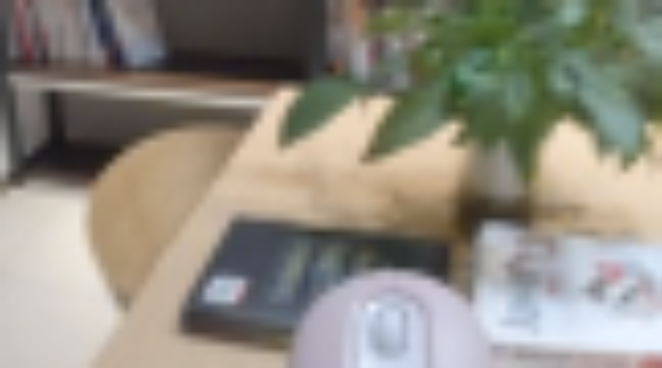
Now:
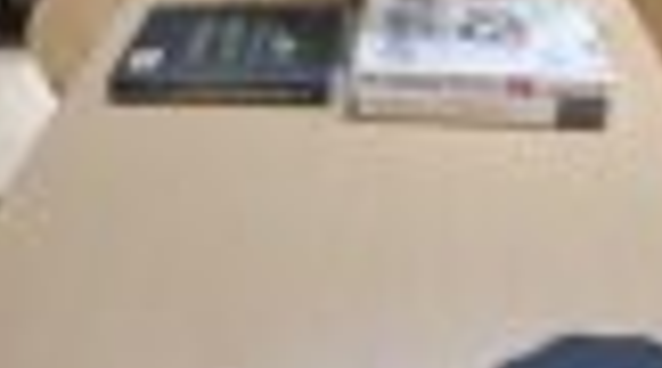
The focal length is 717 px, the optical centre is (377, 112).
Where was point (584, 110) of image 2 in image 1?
out of view
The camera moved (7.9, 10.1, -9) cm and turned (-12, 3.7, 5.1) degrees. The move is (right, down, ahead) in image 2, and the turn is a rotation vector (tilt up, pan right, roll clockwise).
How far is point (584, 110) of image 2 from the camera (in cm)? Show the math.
In image 1: out of view, so can't triangulate
Depth ~ 70.8 cm
